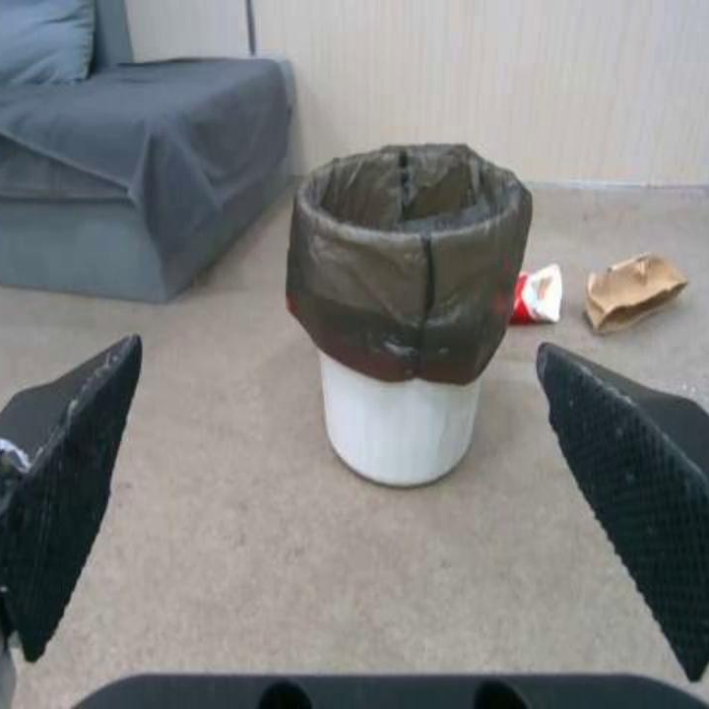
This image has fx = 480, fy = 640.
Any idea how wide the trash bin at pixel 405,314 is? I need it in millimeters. 255 millimeters.
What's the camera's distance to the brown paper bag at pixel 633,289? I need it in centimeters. 84.2 centimeters.
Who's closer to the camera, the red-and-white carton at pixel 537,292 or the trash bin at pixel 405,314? The trash bin.
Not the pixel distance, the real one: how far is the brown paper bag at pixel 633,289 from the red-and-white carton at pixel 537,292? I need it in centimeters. 16.7 centimeters.
